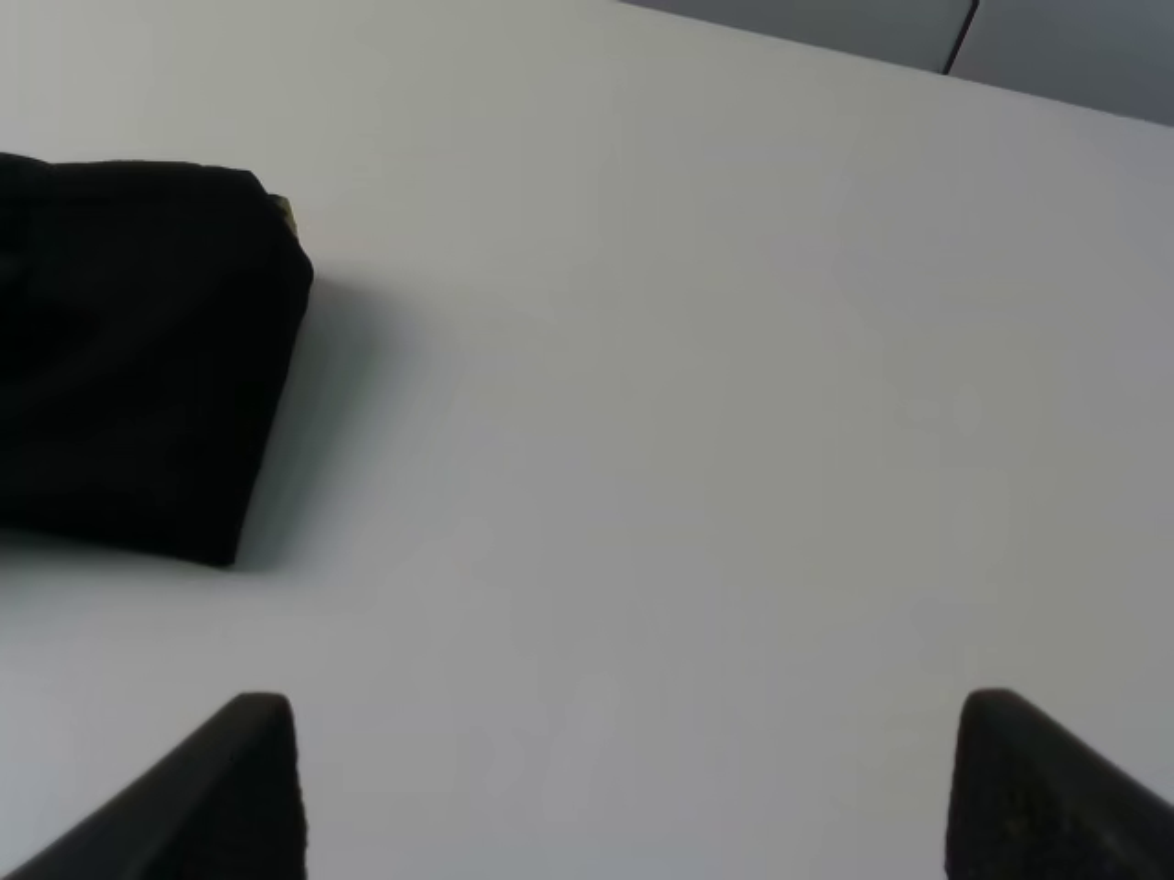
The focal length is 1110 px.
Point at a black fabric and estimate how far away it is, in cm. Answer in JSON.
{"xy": [156, 279], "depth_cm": 38.2}
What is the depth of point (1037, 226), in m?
0.575
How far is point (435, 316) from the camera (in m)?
0.477
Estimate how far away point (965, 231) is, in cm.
56.4
